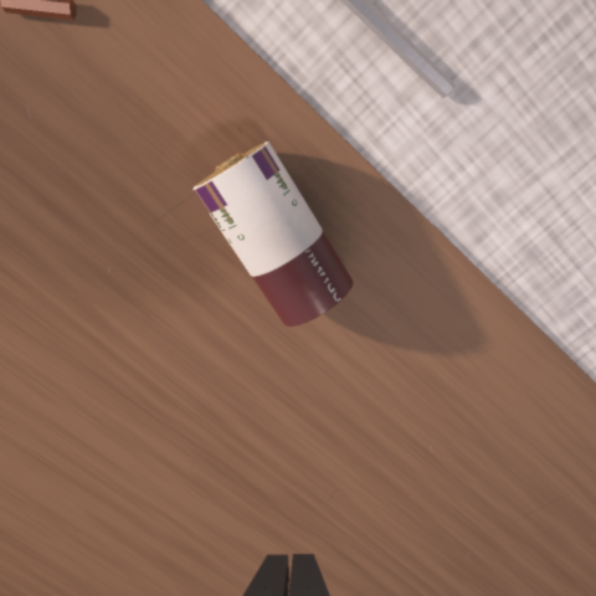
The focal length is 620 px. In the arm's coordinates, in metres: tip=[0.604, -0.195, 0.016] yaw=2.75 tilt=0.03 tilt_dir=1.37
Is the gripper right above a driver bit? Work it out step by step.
Driver bit: pixel (401, 45)
Where the gripper would land: (306, 352)
Offset right in the image ≈ 0.032 m
Offset up in the image ≈ 0.099 m
Image right, in the arm's axes = (cos(yaw), sin(yaw)) = (cos(2.75), sin(2.75)) = (-0.924, 0.382)
Image up, in the arm's axes = (-sin(yaw), cos(yaw)) = (-0.382, -0.924)
Move = offset right · image right + offset up · image up = 0.032 · (-0.924, 0.382) + 0.099 · (-0.382, -0.924) = (-0.067, -0.079) m
Target = tip + move = (0.604, -0.195) + (-0.067, -0.079) = (0.537, -0.274) m
Length of the move = √((-0.067)² + (-0.079)²) = 0.104 m
Lined up (within 0.02 m)? 0.104 ≥ 0.02, so no
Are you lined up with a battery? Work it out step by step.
Battery: pixel (275, 235)
Where the gripper would land: (306, 352)
Offset right in the image ≈ -0.006 m
Offset up in the image ≈ 0.049 m
Image right, in the arm's axes = (cos(yaw), sin(yaw)) = (cos(2.75), sin(2.75)) = (-0.924, 0.382)
Image up, in the arm's axes = (-sin(yaw), cos(yaw)) = (-0.382, -0.924)
Move = offset right · image right + offset up · image up = -0.006 · (-0.924, 0.382) + 0.049 · (-0.382, -0.924) = (-0.013, -0.048) m
Target = tip + move = (0.604, -0.195) + (-0.013, -0.048) = (0.591, -0.243) m
Length of the move = √((-0.013)² + (-0.048)²) = 0.050 m
Lined up (within 0.02 m)? 0.050 ≥ 0.02, so no
